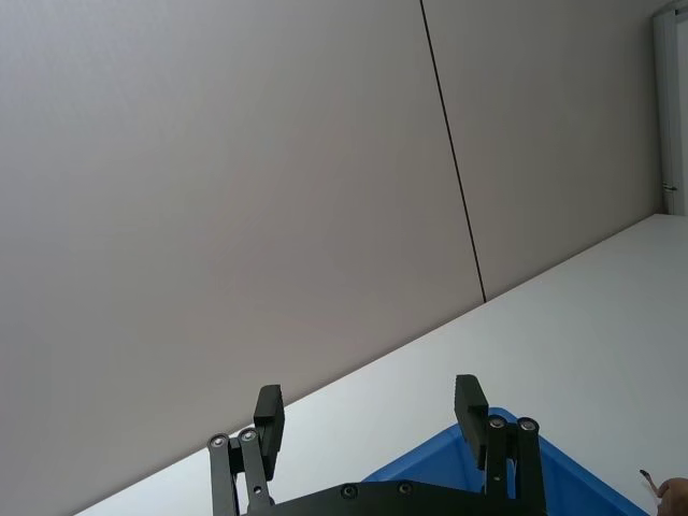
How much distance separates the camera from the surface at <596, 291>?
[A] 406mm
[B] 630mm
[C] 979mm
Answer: B
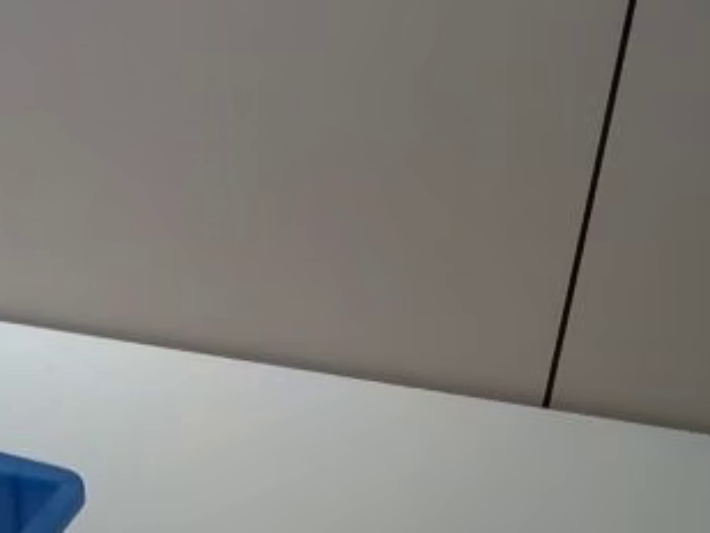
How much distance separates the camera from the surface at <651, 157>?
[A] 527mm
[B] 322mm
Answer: A
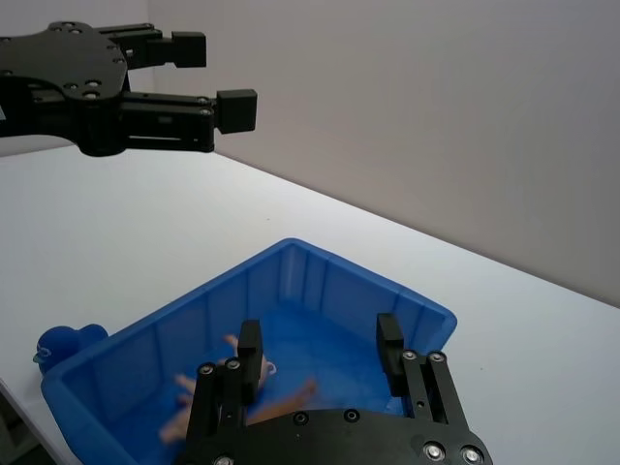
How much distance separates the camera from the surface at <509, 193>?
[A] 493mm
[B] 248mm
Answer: A
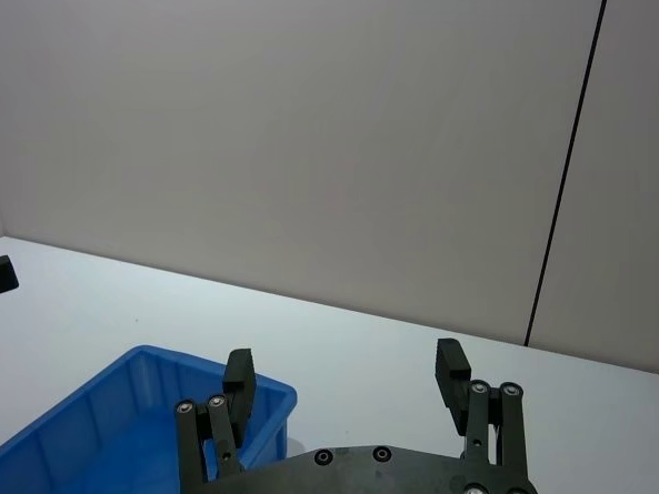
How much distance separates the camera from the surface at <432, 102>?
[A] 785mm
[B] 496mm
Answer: B
